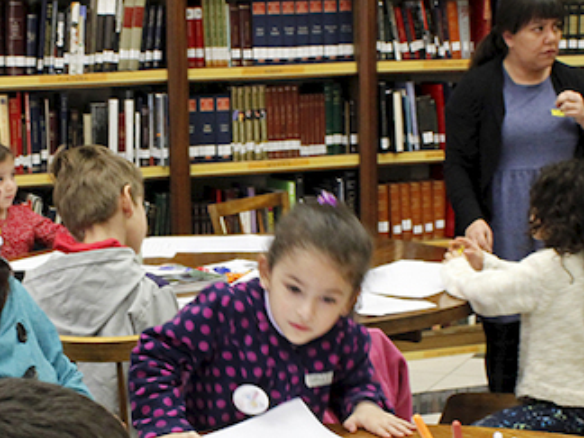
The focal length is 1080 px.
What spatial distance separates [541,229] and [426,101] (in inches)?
89.5

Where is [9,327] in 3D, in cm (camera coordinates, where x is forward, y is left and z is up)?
(167, 44, -17)

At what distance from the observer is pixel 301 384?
6.07 feet

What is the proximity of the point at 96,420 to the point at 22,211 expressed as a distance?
3069mm

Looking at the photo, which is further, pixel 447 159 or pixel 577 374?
pixel 447 159

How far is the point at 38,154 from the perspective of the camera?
177 inches

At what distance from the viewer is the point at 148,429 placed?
5.45 ft

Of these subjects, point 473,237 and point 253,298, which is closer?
point 253,298

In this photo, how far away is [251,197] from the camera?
15.2 ft

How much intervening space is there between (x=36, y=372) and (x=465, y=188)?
7.77 feet

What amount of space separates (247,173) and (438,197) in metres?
0.91

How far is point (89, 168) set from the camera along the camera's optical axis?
279cm

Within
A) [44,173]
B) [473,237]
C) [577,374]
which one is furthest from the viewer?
[44,173]

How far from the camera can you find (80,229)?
2804mm

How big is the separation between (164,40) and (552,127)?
5.72 ft

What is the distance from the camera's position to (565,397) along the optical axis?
2.73 meters

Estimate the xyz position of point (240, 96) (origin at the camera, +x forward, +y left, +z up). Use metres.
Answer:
(4.76, 0.23, 0.54)

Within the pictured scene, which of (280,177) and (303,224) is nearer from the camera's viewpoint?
(303,224)

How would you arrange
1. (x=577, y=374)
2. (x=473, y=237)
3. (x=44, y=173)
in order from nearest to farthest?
(x=577, y=374) → (x=473, y=237) → (x=44, y=173)

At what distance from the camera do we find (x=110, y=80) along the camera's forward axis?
14.7ft

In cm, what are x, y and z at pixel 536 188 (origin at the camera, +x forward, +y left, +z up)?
(276, -61, 8)

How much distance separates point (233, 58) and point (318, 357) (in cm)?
307

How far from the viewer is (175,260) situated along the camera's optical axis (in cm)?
343
